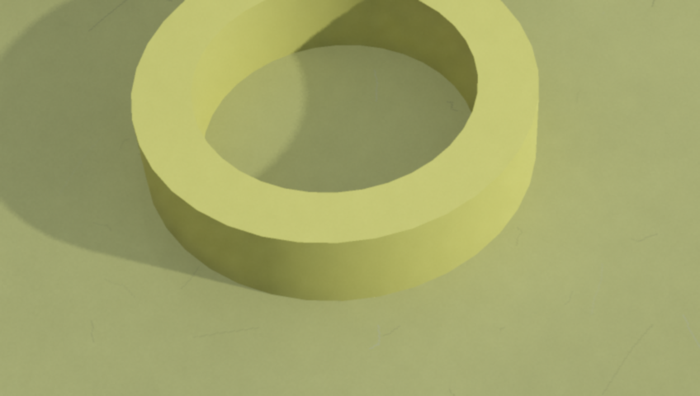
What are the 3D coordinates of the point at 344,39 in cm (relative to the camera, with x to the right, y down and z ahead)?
(-0.2, -4.6, 46.2)

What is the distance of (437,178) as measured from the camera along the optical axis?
398 millimetres

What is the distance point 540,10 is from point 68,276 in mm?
159

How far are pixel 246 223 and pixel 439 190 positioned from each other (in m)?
0.048

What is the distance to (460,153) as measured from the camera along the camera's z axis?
1.323ft

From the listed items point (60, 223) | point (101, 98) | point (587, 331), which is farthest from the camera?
point (101, 98)

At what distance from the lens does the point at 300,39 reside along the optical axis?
1.508 feet

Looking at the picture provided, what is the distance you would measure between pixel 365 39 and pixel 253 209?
8.7 cm

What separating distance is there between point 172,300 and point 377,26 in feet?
0.340

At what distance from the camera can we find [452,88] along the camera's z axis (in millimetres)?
451

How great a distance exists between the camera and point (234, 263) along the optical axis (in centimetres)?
40.5

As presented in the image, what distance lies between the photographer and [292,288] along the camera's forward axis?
1.325ft

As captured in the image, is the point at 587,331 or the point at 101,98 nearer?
the point at 587,331

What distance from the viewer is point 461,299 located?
40.4 cm

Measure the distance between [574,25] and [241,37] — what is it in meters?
0.098

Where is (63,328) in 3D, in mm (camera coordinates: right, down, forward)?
(-73, 33, 405)

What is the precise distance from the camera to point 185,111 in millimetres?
418

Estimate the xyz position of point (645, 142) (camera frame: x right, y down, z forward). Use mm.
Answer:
(80, -15, 434)

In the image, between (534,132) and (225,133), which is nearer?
(534,132)

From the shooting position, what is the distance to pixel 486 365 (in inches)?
15.38

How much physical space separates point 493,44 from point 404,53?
0.131ft

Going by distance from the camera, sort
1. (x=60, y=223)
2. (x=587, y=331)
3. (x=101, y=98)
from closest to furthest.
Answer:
(x=587, y=331) < (x=60, y=223) < (x=101, y=98)
